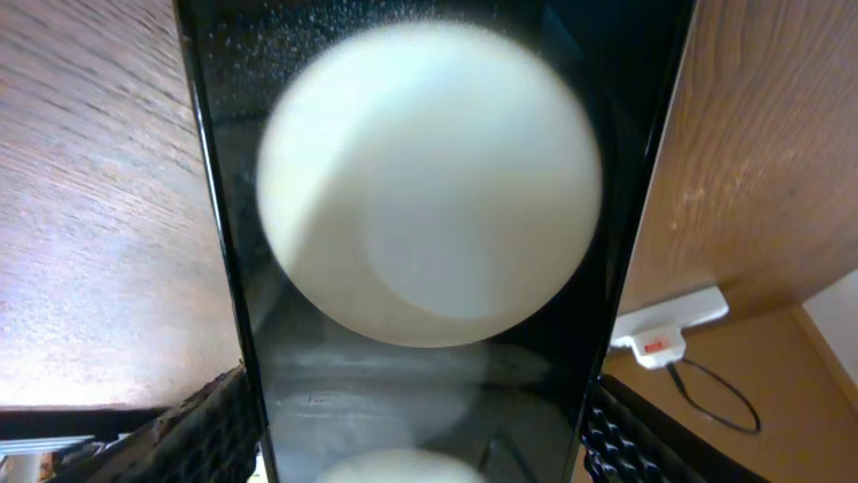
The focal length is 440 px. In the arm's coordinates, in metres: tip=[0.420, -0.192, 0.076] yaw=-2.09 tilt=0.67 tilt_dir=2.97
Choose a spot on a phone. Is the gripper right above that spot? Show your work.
Phone: at (477, 403)
Going straight down, the gripper lands at: (425, 396)
Error right in the picture ≈ 0.011 m
Error up in the picture ≈ 0.004 m
Picture right, in the arm's axes = (cos(yaw), sin(yaw)) = (cos(-2.09), sin(-2.09)) = (-0.496, -0.868)
Picture up, in the arm's axes = (-sin(yaw), cos(yaw)) = (0.868, -0.496)
Move = error right · picture right + error up · picture up = 0.011 · (-0.496, -0.868) + 0.004 · (0.868, -0.496) = (-0.002, -0.012) m
Goal = tip + move = (0.420, -0.192) + (-0.002, -0.012) = (0.418, -0.204) m
Distance to move = √((-0.002)² + (-0.012)²) = 0.012 m
Lined up (within 0.02 m)? 0.012 < 0.02, so yes
